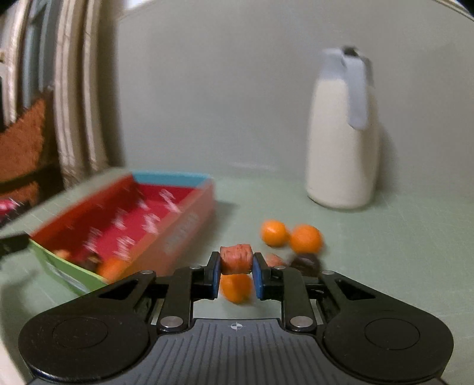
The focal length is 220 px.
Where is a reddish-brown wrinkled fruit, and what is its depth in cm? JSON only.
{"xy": [237, 258], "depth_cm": 12.5}
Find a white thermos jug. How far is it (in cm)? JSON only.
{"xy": [341, 142], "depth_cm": 29.9}
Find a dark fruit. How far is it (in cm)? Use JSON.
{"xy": [307, 264], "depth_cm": 19.3}
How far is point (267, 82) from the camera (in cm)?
44.5
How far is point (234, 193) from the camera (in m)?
0.43
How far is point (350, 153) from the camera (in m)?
0.30
